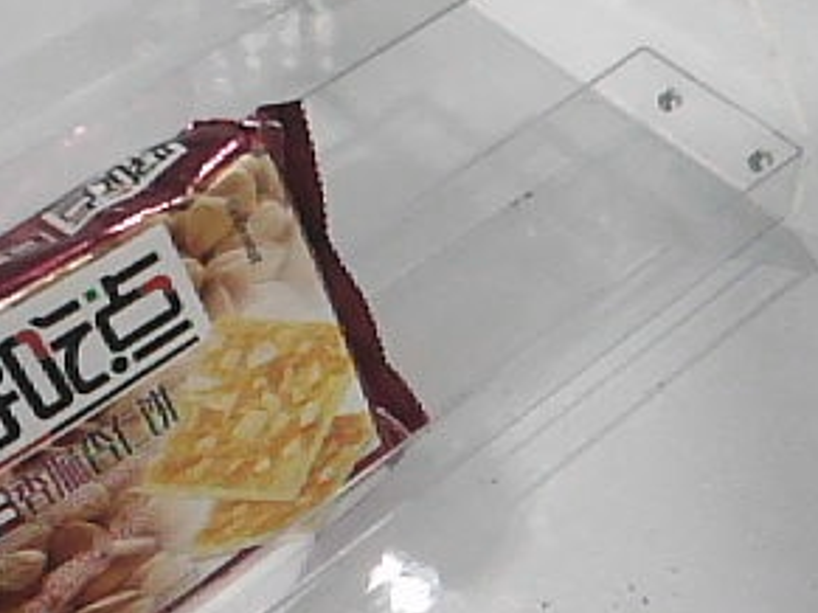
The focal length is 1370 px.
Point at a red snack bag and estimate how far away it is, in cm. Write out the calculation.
Position in the image: (133, 389)
Edges: (19, 226), (224, 568)
Size in the image = √((224 − 19)² + (568 − 226)²) = 399 px
True size ≈ 11.1 cm
Distance = focal length × true size ÷ size in the image = 1370 × 11.1 ÷ 399 = 38.1 cm
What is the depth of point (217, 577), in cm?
40.0
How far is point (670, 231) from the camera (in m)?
0.507
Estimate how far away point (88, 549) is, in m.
0.366
